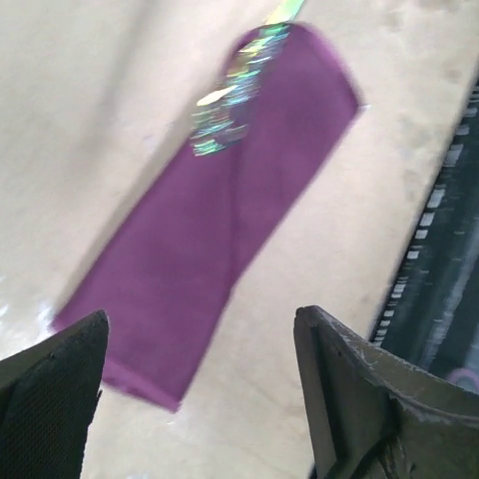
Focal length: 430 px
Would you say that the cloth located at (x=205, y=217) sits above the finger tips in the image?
Yes.
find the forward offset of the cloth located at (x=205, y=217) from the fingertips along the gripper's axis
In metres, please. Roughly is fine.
The forward offset of the cloth located at (x=205, y=217) from the gripper's fingertips along the gripper's axis is 0.12 m.
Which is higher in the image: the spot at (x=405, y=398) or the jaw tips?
In the image, the jaw tips appear higher than the spot at (x=405, y=398).
